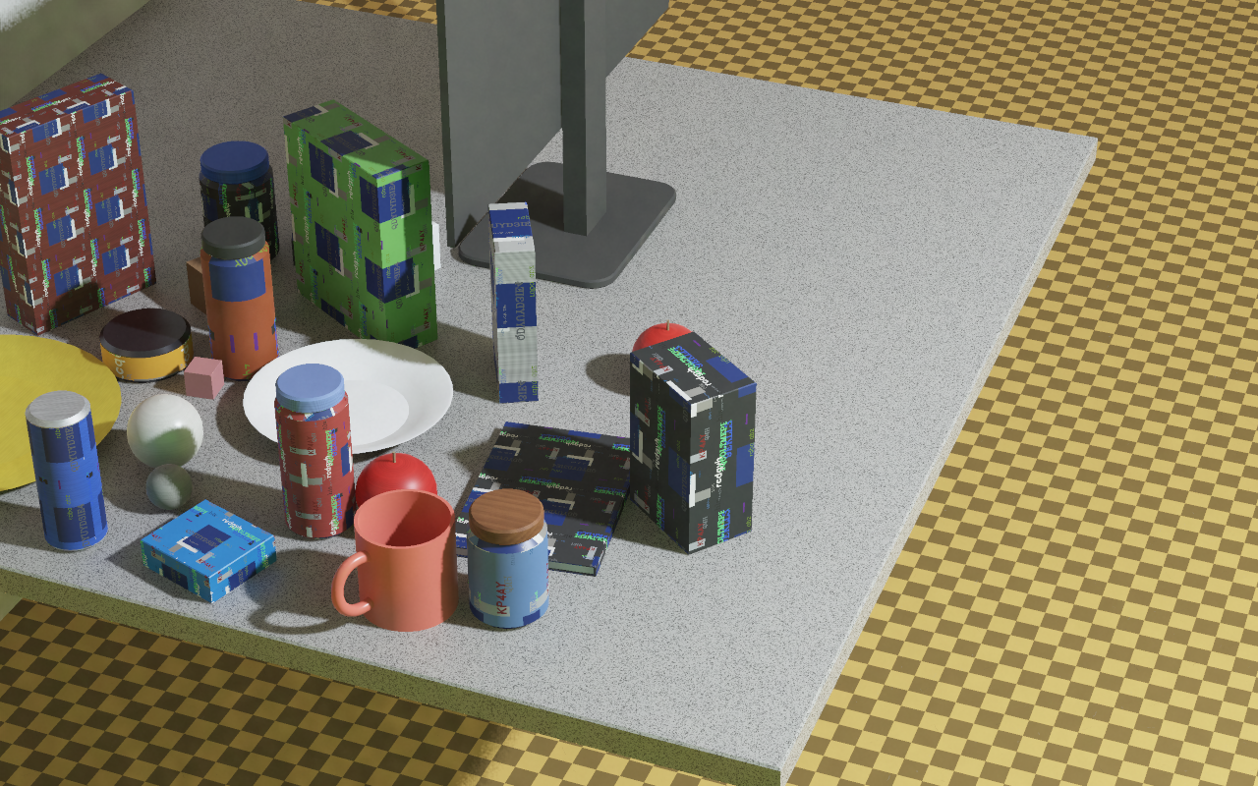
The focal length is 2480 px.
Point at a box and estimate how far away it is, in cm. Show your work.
Location: (362, 225)
Edges: (353, 112), (372, 339)
Size in pixels = √((372 − 353)² + (339 − 112)²) = 228 px
Real size ≈ 21.5 cm
Distance = focal length × real size / size in pixels = 2480 × 21.5 / 228 = 233.9 cm
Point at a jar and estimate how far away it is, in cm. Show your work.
Location: (239, 296)
Edges: (231, 216), (247, 380)
Size in pixels = √((247 − 231)² + (380 − 216)²) = 165 px
Real size ≈ 15.5 cm
Distance = focal length × real size / size in pixels = 2480 × 15.5 / 165 = 233.0 cm
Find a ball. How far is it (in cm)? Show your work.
Location: (164, 430)
Edges: (127, 433), (201, 427)
Size in pixels = √((201 − 127)² + (433 − 427)²) = 74 px
Real size ≈ 6.4 cm
Distance = focal length × real size / size in pixels = 2480 × 6.4 / 74 = 214.5 cm
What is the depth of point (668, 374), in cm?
205.4
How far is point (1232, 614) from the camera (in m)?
3.012
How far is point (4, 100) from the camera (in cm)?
278.3
